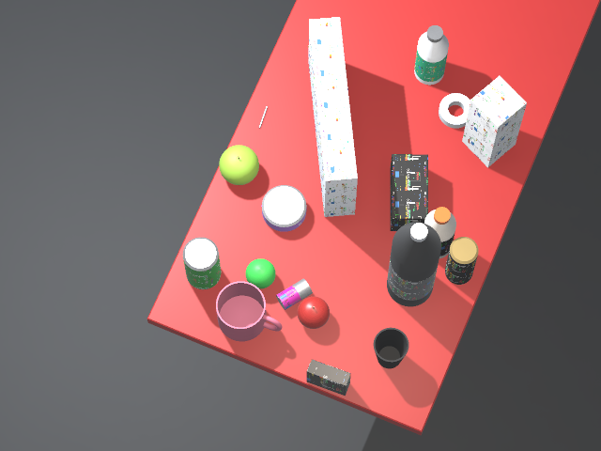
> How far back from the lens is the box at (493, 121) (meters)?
3.64 m
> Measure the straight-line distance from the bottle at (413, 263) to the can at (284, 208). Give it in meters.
0.36 m
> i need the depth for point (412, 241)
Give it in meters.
3.48 m
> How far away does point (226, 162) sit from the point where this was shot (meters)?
3.77 m
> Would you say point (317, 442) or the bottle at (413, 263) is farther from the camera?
Point (317, 442)
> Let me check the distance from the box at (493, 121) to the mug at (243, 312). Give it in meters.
0.59 m
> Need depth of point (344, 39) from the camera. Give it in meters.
3.92 m
